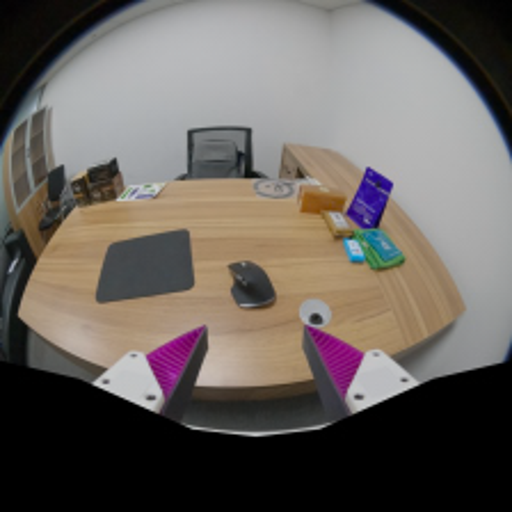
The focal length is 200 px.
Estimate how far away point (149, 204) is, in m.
0.633
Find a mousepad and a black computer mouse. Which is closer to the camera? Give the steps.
Mousepad: pixel (158, 264), depth: about 44.0 cm
Black computer mouse: pixel (252, 286), depth: about 37.3 cm
Comparison: 37.3 < 44.0
Closer to the camera: black computer mouse
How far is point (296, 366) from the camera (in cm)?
30.2
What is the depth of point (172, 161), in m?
1.681
